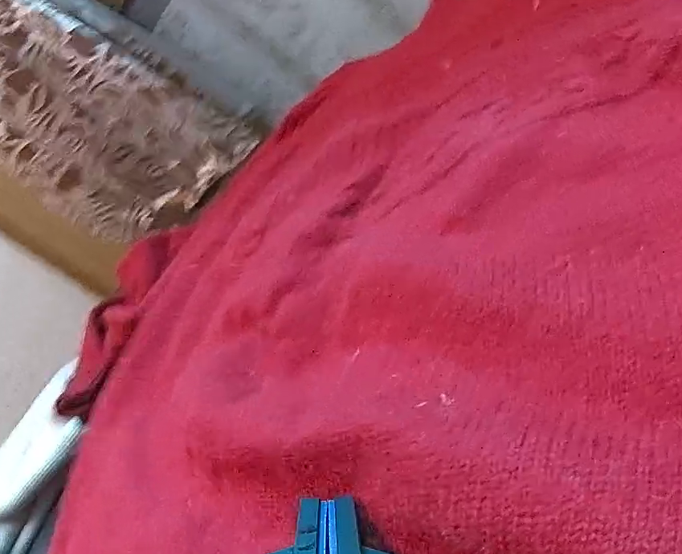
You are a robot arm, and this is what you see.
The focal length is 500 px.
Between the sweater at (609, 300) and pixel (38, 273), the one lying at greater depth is pixel (38, 273).
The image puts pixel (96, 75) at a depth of 56.0cm.
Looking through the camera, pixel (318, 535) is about 10.0cm away.
